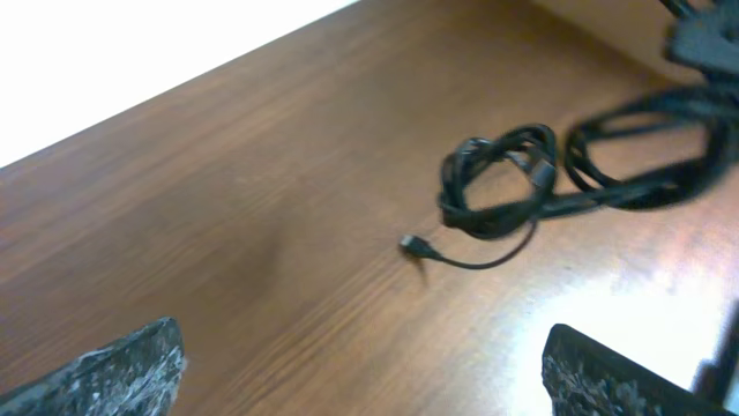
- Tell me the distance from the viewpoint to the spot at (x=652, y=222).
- 51.1 cm.
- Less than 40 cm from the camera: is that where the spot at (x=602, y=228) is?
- No.
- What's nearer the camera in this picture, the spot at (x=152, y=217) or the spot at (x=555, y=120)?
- The spot at (x=152, y=217).
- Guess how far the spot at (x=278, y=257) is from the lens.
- 42.9 cm.
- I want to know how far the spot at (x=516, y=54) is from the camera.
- 67.6 cm.
